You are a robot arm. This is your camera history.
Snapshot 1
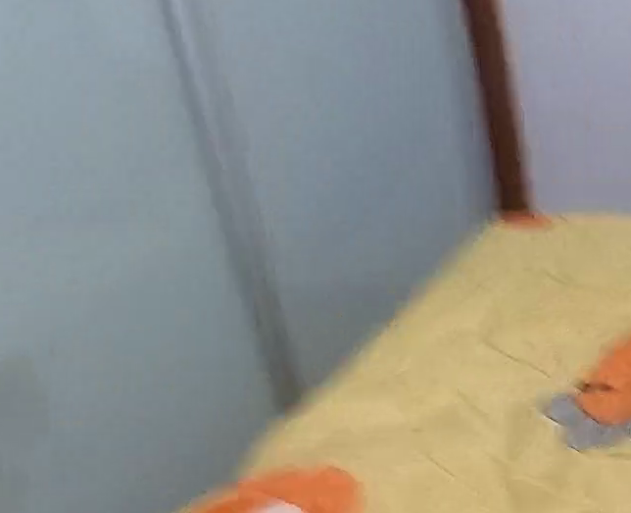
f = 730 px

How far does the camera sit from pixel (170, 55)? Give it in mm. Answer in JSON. {"answer_mm": 745}
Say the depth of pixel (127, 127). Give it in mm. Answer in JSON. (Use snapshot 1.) {"answer_mm": 699}
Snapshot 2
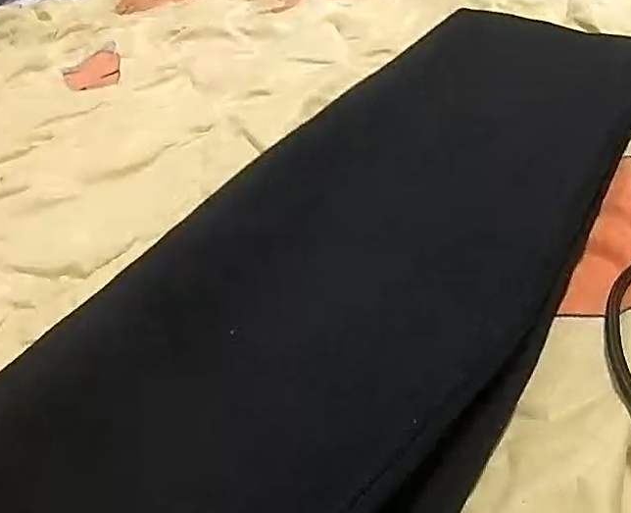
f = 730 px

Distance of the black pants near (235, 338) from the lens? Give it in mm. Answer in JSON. {"answer_mm": 219}
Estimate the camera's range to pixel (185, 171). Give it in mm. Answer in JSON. {"answer_mm": 349}
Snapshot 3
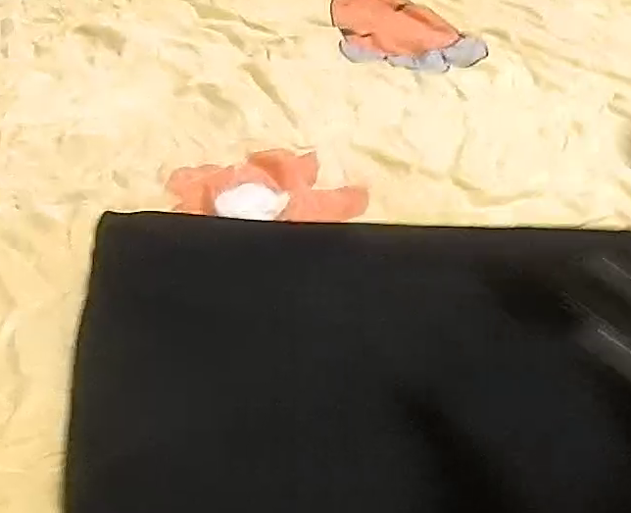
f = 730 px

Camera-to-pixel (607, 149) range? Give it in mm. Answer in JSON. {"answer_mm": 380}
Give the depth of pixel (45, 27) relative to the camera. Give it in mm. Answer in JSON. {"answer_mm": 558}
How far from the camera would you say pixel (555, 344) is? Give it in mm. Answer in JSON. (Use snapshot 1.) {"answer_mm": 536}
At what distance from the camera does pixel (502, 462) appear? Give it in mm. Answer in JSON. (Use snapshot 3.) {"answer_mm": 189}
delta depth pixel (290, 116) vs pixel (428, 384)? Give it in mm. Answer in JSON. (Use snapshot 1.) {"answer_mm": 414}
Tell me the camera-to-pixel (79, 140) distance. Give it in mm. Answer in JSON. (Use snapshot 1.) {"answer_mm": 648}
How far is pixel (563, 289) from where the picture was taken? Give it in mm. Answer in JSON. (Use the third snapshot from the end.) {"answer_mm": 616}
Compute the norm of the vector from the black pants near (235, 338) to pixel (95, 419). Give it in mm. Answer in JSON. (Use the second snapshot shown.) {"answer_mm": 49}
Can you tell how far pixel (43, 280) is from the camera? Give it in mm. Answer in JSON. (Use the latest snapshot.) {"answer_mm": 285}
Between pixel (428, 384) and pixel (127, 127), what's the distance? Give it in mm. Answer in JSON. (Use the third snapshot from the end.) {"answer_mm": 388}
